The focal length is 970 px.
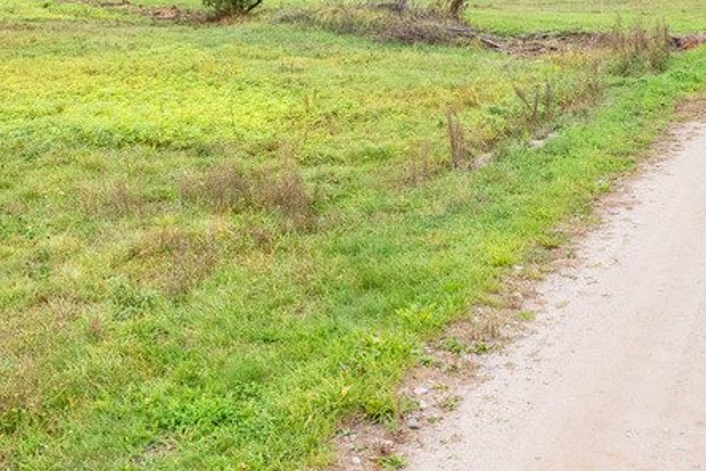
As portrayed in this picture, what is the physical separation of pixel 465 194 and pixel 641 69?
10890 mm

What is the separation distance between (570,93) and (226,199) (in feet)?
25.6

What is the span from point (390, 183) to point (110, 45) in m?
17.8

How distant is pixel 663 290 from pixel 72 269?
5090mm

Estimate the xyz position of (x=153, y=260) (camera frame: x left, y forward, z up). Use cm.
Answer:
(178, 901, -20)

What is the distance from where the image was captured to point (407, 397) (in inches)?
226

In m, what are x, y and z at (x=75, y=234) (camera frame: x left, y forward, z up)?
(2.80, 10.21, 0.04)

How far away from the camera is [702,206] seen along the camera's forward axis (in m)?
9.44

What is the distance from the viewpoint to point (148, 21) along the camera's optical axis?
3579 centimetres

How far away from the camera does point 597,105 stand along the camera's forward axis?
1518cm

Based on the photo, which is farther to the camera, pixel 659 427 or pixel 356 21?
pixel 356 21

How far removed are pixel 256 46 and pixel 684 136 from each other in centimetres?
1533

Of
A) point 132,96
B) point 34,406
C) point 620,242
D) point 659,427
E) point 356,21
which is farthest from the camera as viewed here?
point 356,21

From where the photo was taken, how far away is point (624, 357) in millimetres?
6054

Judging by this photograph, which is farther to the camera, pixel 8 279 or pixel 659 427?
pixel 8 279

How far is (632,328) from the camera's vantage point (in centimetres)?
651

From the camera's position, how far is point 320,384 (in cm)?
588

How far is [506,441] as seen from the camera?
16.9 ft

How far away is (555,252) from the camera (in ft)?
27.1

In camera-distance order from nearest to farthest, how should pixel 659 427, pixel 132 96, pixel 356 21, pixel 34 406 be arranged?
pixel 659 427, pixel 34 406, pixel 132 96, pixel 356 21

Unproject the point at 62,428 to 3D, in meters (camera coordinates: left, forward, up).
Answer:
(1.64, 5.84, -1.08)

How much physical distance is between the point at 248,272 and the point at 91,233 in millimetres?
2679

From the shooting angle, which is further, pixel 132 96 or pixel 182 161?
pixel 132 96
